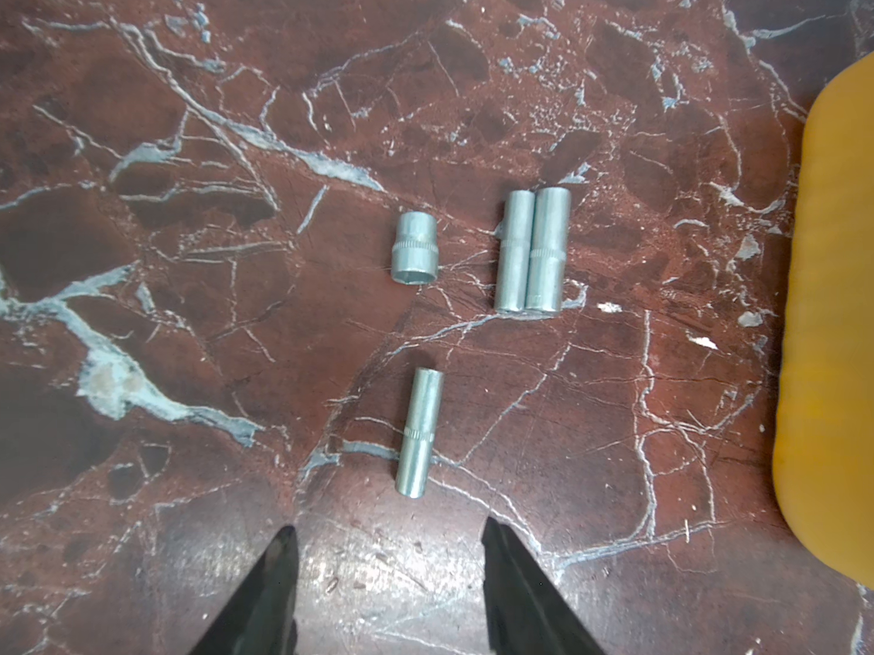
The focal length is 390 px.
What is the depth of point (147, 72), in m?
0.152
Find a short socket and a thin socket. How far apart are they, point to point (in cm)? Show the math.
Short socket: pixel (415, 243), depth ≈ 14.7 cm
Thin socket: pixel (419, 431), depth ≈ 15.0 cm
Difference across the image ≈ 6.6 cm
Depth difference = 15.0 - 14.7 = 0.3 cm
Straight-line distance = √(difference across the image² + depth difference²) = √(6.6² + 0.3²) = 6.6 cm
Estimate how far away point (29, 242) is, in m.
0.143
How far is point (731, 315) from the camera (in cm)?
18.4
